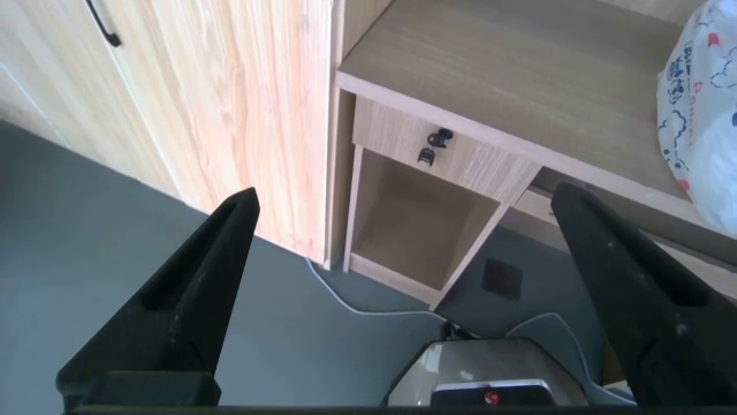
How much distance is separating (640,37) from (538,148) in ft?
1.31

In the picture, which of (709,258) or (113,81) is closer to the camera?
(709,258)

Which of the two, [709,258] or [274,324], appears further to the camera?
[274,324]

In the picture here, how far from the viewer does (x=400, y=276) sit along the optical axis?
1.10 metres

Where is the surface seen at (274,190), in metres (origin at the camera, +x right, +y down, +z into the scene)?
(-0.224, -0.059, 0.905)

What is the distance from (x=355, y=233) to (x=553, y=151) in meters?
0.64

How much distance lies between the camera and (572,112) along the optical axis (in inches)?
21.06

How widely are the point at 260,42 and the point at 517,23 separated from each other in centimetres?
44.1

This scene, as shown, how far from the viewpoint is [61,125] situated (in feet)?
4.14

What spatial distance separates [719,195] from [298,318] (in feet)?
3.30

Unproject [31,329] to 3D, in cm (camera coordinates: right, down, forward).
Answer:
(-99.1, 33.4, 110.2)

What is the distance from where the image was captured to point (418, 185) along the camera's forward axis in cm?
123.3

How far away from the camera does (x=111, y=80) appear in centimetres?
82.9

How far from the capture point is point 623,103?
561 millimetres

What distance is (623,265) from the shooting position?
3.66 inches

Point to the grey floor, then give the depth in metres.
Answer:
(103,208), 1.345 metres

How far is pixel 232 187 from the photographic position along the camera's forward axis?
982 mm

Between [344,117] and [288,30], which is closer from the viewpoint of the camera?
[288,30]
